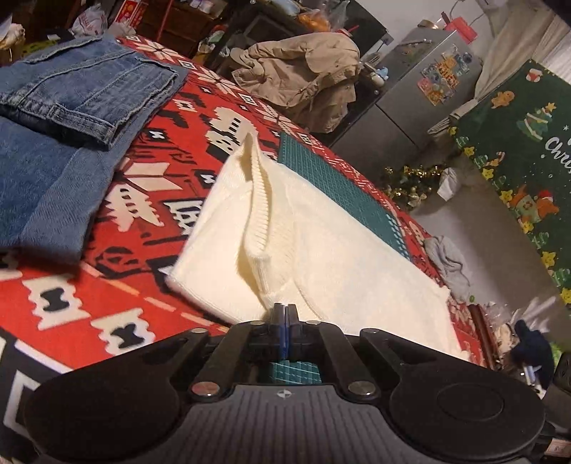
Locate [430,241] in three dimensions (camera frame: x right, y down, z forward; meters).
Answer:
(0.343, -0.021, 0.559)

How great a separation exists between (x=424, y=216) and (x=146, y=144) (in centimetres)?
163.5

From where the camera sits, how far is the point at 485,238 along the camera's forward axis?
1082mm

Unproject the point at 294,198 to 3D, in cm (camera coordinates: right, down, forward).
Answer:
(1.0, -5.1, 25.8)

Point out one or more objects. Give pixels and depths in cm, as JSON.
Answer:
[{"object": "tan jacket", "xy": [307, 67], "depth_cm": 86.9}, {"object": "ribbed collar", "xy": [258, 200], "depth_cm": 22.4}, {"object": "sweater", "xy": [321, 257], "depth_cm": 23.2}, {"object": "teal grid mat", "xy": [342, 193], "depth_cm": 40.3}, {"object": "red patterned blanket", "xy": [150, 200], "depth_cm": 16.6}]

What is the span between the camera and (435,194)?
1447 mm

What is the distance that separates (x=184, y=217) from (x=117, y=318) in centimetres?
8.8

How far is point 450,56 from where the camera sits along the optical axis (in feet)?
3.447

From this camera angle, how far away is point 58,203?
0.313 ft

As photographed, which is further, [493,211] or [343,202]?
[493,211]

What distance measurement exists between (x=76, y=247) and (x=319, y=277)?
0.572 feet

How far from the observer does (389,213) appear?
1.691 feet

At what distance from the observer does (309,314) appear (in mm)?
186

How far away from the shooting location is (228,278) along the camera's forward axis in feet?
0.535

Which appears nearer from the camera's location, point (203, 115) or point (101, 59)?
point (101, 59)

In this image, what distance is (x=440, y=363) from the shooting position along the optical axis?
0.064 m

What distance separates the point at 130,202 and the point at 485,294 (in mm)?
1379

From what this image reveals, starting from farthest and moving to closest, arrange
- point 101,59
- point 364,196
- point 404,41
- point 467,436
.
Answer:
point 404,41 → point 364,196 → point 101,59 → point 467,436
